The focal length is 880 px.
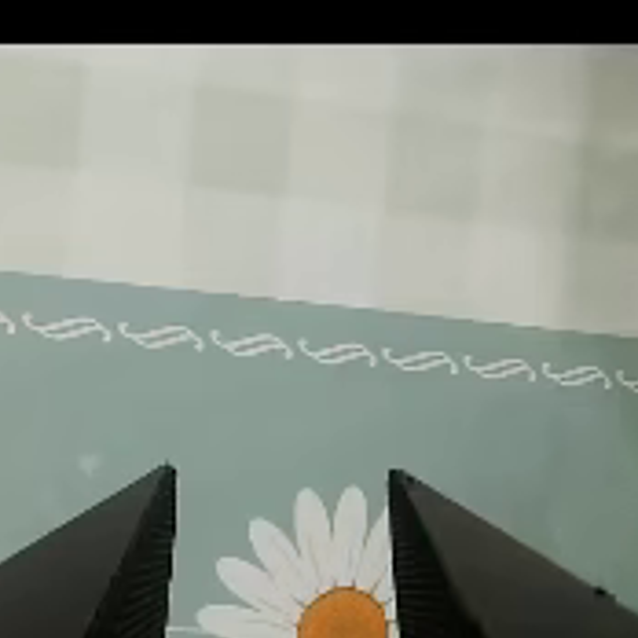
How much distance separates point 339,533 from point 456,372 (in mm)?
81

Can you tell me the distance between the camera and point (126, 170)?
33.0cm

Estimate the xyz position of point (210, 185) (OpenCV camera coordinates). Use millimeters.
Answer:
(-41, -51, 336)

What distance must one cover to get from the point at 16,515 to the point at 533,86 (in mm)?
263

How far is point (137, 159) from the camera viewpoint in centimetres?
33.0

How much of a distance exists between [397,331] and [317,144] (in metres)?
0.080

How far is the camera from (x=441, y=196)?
1.168ft

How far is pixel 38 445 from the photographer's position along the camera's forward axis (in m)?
0.324

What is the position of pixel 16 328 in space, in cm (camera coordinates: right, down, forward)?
(-11.1, 0.3, 32.2)

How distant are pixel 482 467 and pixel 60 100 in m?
0.218

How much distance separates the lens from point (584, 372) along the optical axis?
14.65 inches

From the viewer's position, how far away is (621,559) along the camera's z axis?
0.377 metres

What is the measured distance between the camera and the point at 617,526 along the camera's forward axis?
1.235 feet

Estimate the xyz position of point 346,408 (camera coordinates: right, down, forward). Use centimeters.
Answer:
(1.1, 3.6, 35.0)

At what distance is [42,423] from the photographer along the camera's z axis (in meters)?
0.324

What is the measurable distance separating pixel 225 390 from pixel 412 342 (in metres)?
0.078

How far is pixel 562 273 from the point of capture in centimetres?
36.9

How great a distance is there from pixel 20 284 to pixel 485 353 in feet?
0.605
